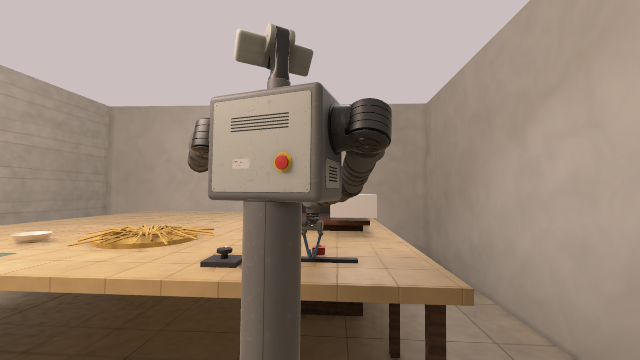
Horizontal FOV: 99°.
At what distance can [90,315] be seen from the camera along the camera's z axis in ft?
7.60

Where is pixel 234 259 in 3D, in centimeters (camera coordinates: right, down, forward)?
(-38.8, 36.1, 124.9)

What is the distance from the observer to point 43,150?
12.853 feet

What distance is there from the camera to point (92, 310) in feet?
7.92

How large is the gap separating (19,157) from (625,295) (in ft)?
19.85

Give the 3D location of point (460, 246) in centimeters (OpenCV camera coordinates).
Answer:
(173.2, 82.0, 338.9)

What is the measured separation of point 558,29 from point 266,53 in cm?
225.1

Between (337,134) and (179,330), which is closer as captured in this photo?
(337,134)

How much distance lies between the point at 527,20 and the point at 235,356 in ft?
10.87

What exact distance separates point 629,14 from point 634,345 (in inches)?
67.79

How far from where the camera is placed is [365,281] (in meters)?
1.03

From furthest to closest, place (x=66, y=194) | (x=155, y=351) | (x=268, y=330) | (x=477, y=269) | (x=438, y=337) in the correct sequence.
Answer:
(x=66, y=194) > (x=477, y=269) > (x=155, y=351) > (x=438, y=337) > (x=268, y=330)

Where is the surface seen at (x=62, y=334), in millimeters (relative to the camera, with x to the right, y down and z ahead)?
(-1880, 1128, 2008)

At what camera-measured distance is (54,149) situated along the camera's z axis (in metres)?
4.07

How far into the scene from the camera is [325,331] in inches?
82.10

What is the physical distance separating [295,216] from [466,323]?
2270 millimetres

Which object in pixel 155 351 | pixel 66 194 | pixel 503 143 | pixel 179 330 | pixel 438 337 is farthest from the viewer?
pixel 66 194

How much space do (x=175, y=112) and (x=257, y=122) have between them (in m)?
5.10

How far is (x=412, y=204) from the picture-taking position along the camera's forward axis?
466.4cm

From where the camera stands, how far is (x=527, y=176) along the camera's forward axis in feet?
7.25

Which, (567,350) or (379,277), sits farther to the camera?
(567,350)

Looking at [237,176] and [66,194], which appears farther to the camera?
[66,194]

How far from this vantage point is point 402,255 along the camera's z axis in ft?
4.83
